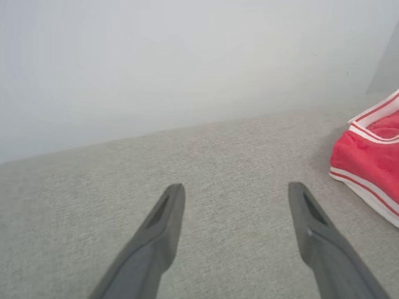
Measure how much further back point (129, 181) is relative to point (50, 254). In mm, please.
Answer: 58 mm.
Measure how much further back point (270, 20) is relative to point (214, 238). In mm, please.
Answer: 244 mm.
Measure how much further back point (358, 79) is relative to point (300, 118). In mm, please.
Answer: 278 mm.
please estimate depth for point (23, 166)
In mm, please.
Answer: Its depth is about 332 mm.
